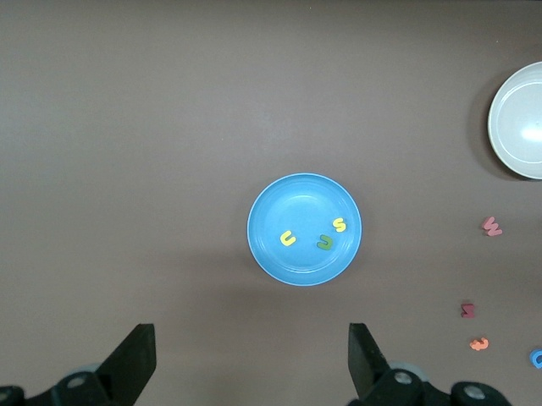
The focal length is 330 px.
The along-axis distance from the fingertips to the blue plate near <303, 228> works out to 0.422 meters.
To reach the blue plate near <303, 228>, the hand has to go right.
